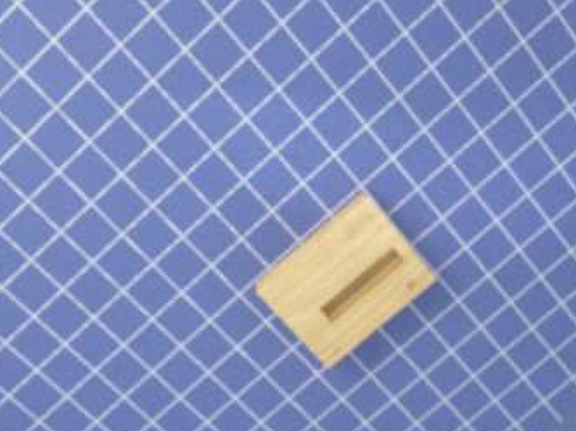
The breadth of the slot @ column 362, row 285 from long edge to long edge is 0.016 m.
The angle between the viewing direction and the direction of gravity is 12°.
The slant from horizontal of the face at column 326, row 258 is 0°.
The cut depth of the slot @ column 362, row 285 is 0.016 m.
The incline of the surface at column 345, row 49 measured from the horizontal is 0°.
